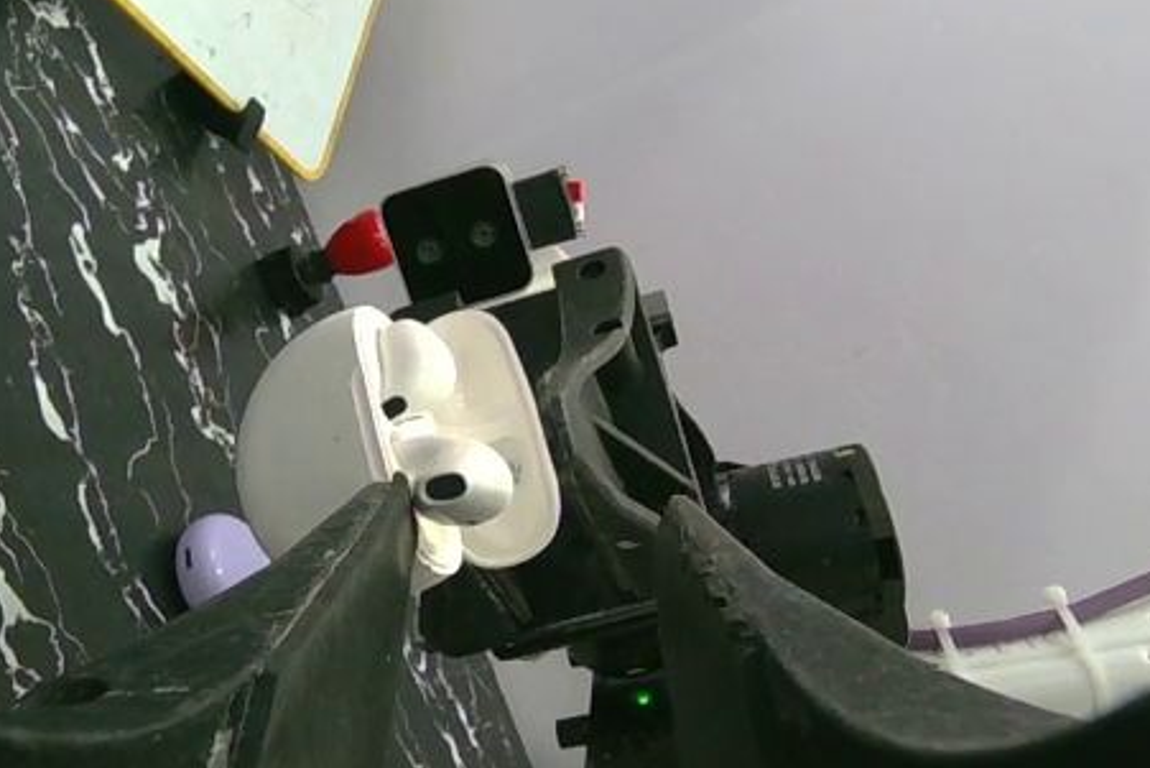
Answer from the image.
[INFO] the white earbud at (462, 478) width: 1.6 cm
[INFO] foreground pick, the white earbud at (462, 478) vs the lilac earbud at (218, 549): The white earbud
